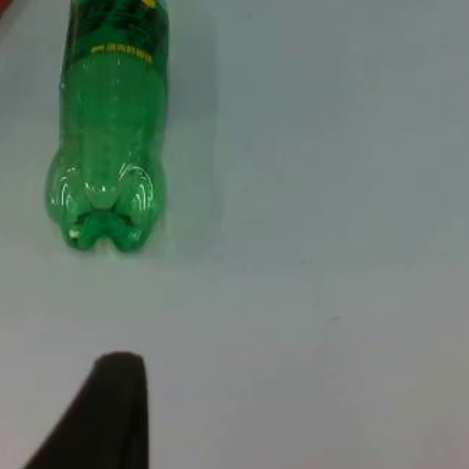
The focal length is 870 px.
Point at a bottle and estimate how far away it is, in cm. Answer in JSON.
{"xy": [107, 184], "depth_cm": 44.0}
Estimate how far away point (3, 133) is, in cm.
52.6
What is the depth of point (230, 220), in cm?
47.9
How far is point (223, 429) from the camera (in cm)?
40.4
